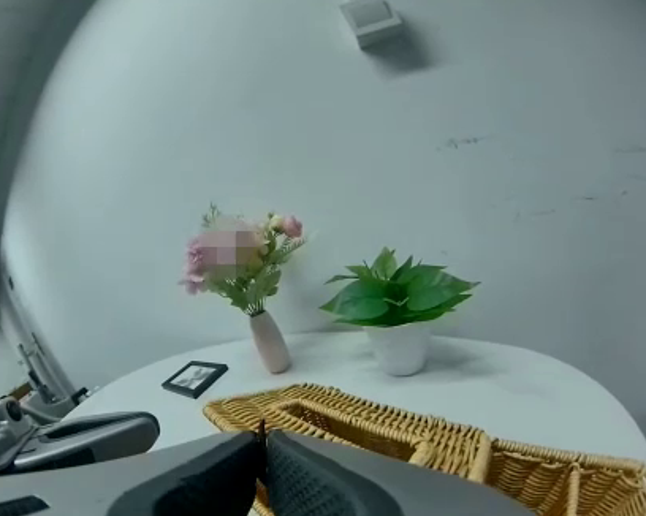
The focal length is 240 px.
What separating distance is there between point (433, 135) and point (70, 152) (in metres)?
1.27

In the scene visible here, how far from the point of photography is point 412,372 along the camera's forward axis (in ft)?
1.15

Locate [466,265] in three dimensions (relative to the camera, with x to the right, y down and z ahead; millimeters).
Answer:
(291, 5, 479)

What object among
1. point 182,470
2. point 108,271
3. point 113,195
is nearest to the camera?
point 182,470

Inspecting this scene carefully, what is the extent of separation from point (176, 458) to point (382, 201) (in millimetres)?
505

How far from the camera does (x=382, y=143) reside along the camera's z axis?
47.2 cm

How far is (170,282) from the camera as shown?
66.1cm

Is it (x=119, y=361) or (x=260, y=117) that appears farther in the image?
(x=119, y=361)

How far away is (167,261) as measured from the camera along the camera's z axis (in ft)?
2.12

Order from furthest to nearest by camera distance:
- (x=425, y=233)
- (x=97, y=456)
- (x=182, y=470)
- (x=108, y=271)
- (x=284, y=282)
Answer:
(x=108, y=271), (x=284, y=282), (x=425, y=233), (x=97, y=456), (x=182, y=470)

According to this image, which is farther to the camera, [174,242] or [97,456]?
[174,242]

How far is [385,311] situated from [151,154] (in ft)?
2.42

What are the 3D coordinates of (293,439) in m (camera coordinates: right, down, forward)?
(-0.009, 0.077, 0.083)

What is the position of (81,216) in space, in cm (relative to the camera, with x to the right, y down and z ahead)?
(-99.3, -24.5, 71.1)

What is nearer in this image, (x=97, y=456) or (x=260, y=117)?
(x=97, y=456)

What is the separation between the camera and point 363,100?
461 millimetres

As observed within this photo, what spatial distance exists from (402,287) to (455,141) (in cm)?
32.0

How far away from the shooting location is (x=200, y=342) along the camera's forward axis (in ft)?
2.26

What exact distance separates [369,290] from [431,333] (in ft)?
0.88

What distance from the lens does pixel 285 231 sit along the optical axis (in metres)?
0.44

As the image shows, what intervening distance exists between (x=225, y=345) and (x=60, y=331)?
5.649 ft

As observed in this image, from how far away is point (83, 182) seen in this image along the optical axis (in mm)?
672

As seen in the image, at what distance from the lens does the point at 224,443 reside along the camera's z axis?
0.238 ft
